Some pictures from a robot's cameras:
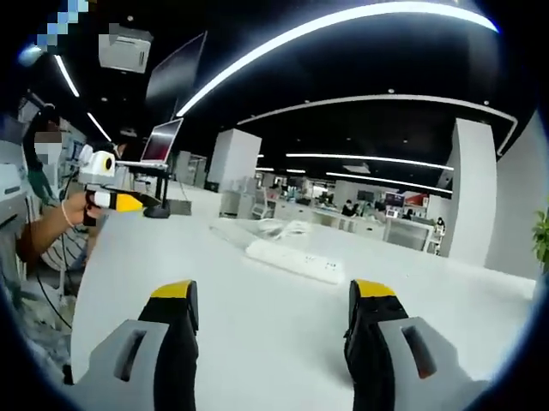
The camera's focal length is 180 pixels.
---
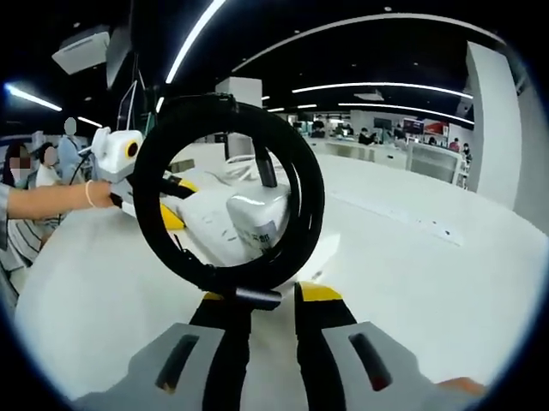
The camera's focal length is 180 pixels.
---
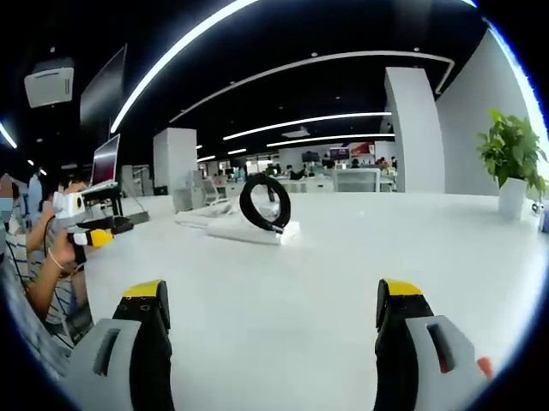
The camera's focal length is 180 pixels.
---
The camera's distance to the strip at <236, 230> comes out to 0.4 metres.
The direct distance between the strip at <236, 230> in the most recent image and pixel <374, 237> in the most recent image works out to 0.3 metres.
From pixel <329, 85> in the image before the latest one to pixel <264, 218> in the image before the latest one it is 5.3 metres.
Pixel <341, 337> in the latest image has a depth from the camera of 0.1 metres.
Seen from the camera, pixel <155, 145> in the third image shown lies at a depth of 4.4 metres.
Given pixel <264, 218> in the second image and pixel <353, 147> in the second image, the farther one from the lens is pixel <353, 147> in the second image.
